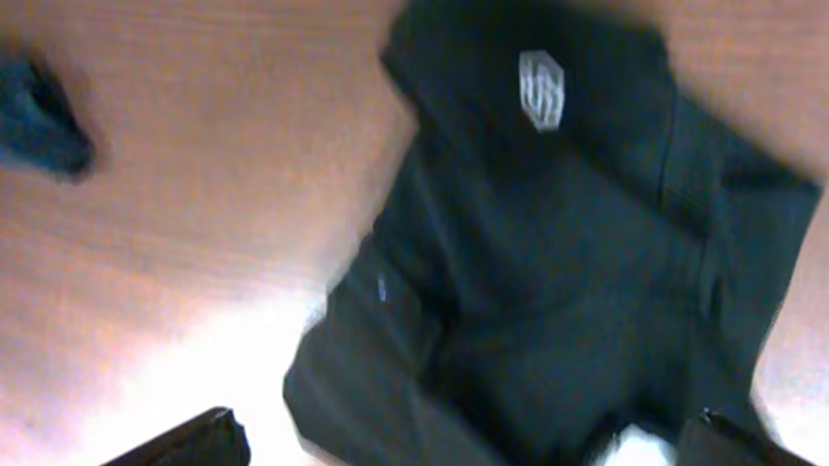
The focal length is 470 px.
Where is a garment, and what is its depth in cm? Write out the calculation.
Position in the image: (554, 300)
Edge pixels: (372, 233), (764, 337)
Size in the image = sqrt((764 - 372)^2 + (337 - 233)^2) = 406 px
True size ≈ 17.8 cm
Distance = focal length * true size / size in the image = 470 * 17.8 / 406 = 20.6 cm
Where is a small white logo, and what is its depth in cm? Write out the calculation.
Position in the image: (541, 72)
Edge pixels: (540, 52), (545, 132)
Size in the image = sqrt((545 - 540)^2 + (132 - 52)^2) = 80 px
True size ≈ 3.6 cm
Distance = focal length * true size / size in the image = 470 * 3.6 / 80 = 21.1 cm
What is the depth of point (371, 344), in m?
0.223
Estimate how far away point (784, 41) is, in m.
0.191
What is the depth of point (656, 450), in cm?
20.0
